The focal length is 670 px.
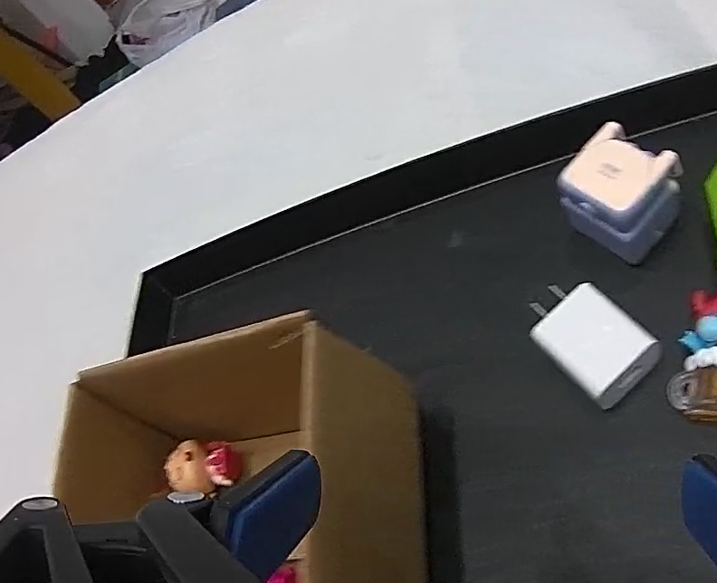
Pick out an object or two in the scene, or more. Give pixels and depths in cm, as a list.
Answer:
- pale purple cube (620, 191): 28.5 cm
- box (353, 417): 26.4 cm
- tray floor (462, 263): 36.5 cm
- white charger (597, 356): 28.1 cm

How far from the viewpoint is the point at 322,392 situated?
25.3cm

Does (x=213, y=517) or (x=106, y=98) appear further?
(x=106, y=98)

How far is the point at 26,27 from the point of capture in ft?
5.340

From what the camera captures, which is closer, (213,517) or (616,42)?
(213,517)

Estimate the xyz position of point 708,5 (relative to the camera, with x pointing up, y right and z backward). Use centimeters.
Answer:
(18.2, 21.0, -35.2)

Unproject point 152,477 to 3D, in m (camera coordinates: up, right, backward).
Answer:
(-0.101, -0.118, -0.355)

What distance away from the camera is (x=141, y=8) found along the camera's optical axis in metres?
1.597

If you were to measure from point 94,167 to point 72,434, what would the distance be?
386 mm

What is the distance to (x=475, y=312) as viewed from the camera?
347 mm

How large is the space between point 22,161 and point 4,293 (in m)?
0.208

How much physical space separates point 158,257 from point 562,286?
1.033ft

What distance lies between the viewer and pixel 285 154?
0.484 meters

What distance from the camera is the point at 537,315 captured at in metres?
0.328

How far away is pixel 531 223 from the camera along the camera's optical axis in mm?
354

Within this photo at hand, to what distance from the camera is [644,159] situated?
0.940ft

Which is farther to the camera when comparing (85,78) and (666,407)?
(85,78)

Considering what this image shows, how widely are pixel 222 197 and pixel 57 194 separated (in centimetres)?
27.1
